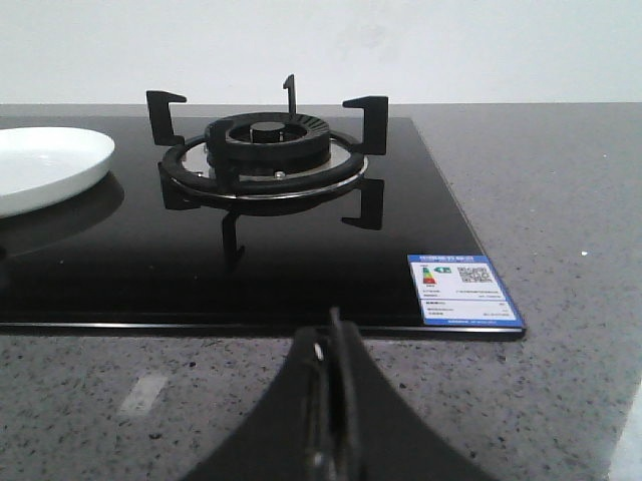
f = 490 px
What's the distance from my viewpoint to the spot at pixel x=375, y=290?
26cm, roughly.
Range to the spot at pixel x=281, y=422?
Looks like 7cm.
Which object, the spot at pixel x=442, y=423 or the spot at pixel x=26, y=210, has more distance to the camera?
The spot at pixel x=26, y=210.
